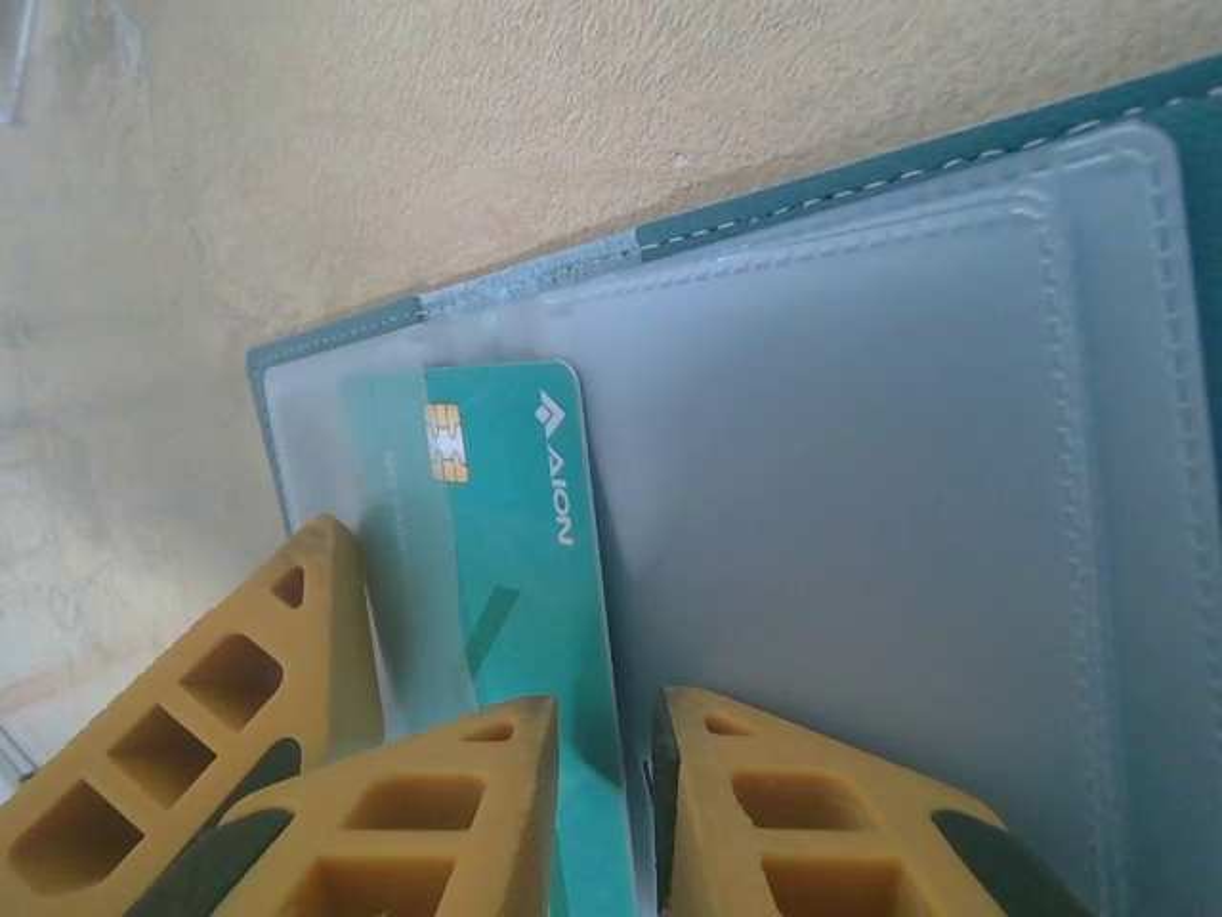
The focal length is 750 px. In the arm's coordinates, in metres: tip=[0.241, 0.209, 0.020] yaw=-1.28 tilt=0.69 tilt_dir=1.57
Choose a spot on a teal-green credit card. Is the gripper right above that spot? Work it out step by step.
Teal-green credit card: at (501, 554)
Where the gripper would land: (620, 718)
Offset right in the picture: about -0.020 m
Offset up in the picture: about 0.016 m
Picture right, in the arm's axes = (cos(yaw), sin(yaw)) = (cos(-1.28), sin(-1.28)) = (0.287, -0.958)
Picture up, in the arm's axes = (-sin(yaw), cos(yaw)) = (0.958, 0.287)
Move = offset right * picture right + offset up * picture up = -0.020 * (0.287, -0.958) + 0.016 * (0.958, 0.287) = (0.010, 0.024) m
Goal = tip + move = (0.241, 0.209) + (0.010, 0.024) = (0.251, 0.233) m
Length of the move = sqrt(0.010^2 + 0.024^2) = 0.026 m
Lined up (within 0.02 m)? 0.026 >= 0.02, so no
